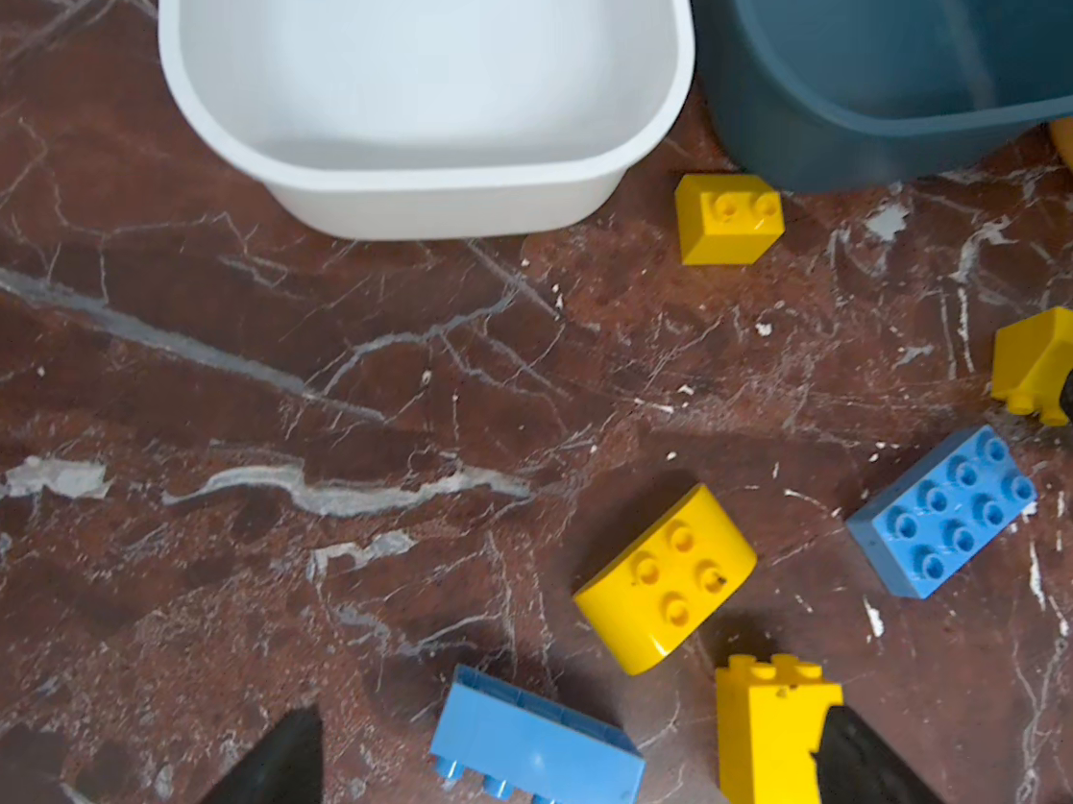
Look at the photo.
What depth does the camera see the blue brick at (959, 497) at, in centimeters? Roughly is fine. 24 centimeters
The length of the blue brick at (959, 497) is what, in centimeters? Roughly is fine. 7 centimeters
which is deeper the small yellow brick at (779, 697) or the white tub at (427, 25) The white tub
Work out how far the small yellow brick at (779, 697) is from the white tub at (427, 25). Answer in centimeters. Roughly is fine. 27 centimeters
